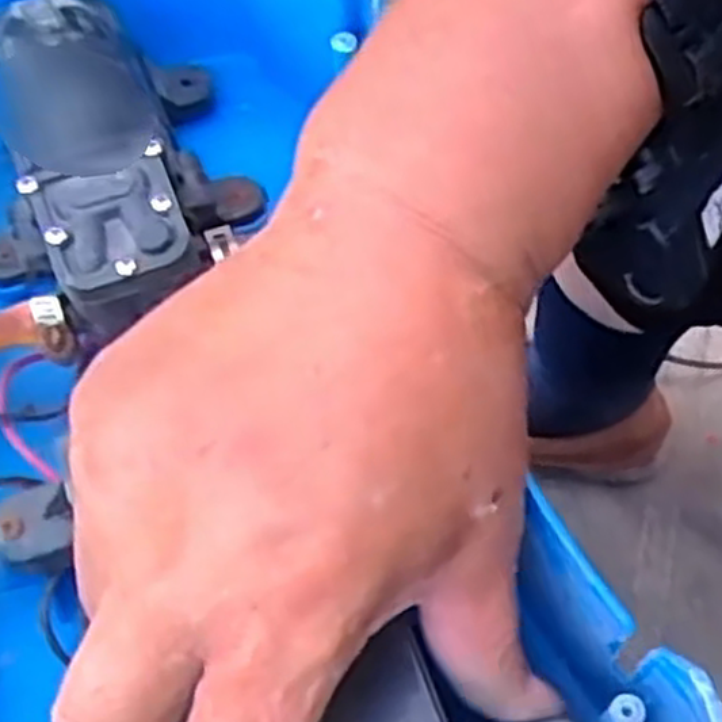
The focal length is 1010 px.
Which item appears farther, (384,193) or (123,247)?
(123,247)

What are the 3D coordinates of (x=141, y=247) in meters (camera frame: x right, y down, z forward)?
(-0.062, -0.031, 0.303)

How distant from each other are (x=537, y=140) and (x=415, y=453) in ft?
0.233

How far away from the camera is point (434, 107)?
0.214 meters

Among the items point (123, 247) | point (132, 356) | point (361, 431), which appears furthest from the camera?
point (123, 247)

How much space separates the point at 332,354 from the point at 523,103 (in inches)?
2.58

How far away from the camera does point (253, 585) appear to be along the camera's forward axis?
0.192 meters

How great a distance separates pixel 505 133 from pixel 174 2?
0.222 m

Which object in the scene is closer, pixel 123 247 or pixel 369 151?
pixel 369 151

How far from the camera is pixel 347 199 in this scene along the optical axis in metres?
0.217

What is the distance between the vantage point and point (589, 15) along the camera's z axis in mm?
215

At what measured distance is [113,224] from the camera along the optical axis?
311mm

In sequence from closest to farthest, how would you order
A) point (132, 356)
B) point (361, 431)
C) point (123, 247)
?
point (361, 431)
point (132, 356)
point (123, 247)

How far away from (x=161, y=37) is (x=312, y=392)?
0.246 m

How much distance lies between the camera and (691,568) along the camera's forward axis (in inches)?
25.94

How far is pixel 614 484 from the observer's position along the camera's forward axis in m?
0.684

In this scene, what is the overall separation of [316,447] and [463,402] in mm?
33

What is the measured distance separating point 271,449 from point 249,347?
0.079 feet

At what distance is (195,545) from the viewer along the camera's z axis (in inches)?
7.72

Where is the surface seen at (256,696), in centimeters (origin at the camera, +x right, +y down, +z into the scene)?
(-2.0, 6.5, 19.2)

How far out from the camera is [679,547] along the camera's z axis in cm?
66.5

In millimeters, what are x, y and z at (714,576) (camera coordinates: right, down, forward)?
(242, 148, 655)
